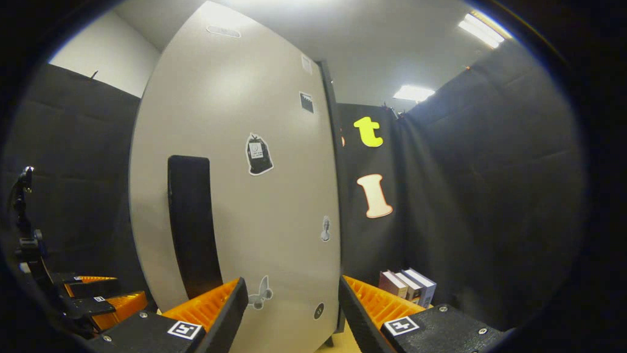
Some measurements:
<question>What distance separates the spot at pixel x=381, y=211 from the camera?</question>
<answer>Its depth is about 41.6 inches.</answer>
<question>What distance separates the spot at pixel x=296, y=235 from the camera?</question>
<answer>Its depth is about 10.4 inches.</answer>
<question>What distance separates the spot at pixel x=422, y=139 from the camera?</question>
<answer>Its depth is about 45.9 inches.</answer>
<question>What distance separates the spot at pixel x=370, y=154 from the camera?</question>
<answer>Its depth is about 49.8 inches.</answer>
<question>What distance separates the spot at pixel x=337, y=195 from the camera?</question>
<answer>Its depth is about 15.8 inches.</answer>
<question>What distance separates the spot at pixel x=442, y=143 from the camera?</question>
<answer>Its depth is about 38.9 inches.</answer>
